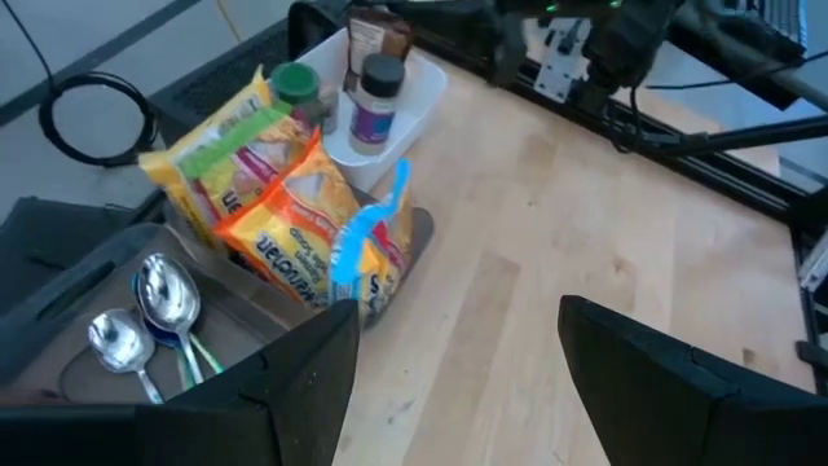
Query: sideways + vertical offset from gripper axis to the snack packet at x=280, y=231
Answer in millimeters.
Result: The alignment correction needed for the snack packet at x=280, y=231 in the tool frame is 117 millimetres left and 51 millimetres down.
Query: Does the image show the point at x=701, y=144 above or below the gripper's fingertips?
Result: The point at x=701, y=144 appears above the gripper's fingertips in the image.
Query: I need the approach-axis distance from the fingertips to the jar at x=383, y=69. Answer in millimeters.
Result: For the fingertips to be even with the jar at x=383, y=69, the arm must advance 362 millimetres.
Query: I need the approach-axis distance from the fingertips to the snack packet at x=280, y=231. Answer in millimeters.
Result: For the fingertips to be even with the snack packet at x=280, y=231, the arm must advance 210 millimetres.
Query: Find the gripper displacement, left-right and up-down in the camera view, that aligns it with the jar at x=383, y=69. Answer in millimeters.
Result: Depth aside, aligning with the jar at x=383, y=69 needs a move of 46 millimetres left and 71 millimetres up.
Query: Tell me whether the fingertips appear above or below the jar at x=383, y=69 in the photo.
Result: In the photo, the fingertips are below the jar at x=383, y=69.
